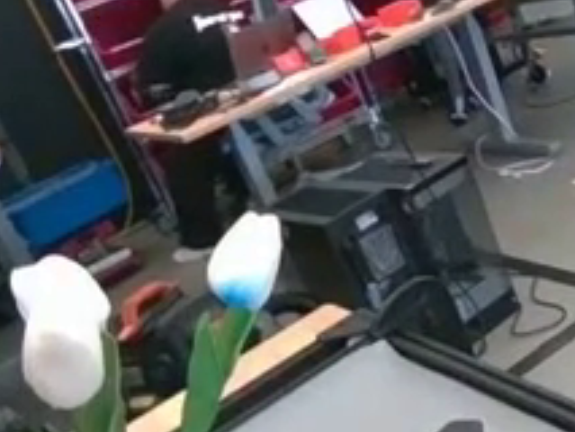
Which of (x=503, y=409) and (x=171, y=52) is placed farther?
(x=171, y=52)

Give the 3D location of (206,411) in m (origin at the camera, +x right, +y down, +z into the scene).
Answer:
(-0.038, 0.098, 0.447)

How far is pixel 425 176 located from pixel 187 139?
1023 mm

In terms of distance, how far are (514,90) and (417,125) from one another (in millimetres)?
817

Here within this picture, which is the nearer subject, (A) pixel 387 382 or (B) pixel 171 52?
(A) pixel 387 382

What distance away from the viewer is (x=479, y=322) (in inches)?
101.98

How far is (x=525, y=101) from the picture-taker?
15.038 ft

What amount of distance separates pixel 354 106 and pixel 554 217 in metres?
1.186

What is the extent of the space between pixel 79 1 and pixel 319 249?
2.302m

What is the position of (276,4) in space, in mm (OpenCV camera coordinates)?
(-20, -880, 3863)

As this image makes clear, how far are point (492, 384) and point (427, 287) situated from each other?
1827 millimetres

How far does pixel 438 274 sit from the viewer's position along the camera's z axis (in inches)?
99.36

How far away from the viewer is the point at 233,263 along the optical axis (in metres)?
0.429

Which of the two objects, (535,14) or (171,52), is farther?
(535,14)

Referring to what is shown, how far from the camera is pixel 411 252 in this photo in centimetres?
250.5

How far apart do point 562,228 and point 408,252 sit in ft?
2.651

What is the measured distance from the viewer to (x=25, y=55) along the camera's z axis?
4.384 metres

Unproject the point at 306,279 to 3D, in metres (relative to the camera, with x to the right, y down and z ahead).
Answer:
(0.066, 0.195, 2.706)

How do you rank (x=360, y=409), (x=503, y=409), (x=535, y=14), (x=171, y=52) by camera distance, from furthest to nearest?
1. (x=535, y=14)
2. (x=171, y=52)
3. (x=360, y=409)
4. (x=503, y=409)

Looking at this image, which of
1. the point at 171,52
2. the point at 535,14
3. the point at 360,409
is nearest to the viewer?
the point at 360,409

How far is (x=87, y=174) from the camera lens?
4.189 metres

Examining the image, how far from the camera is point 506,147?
3.933m

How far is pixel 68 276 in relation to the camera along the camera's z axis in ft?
1.275
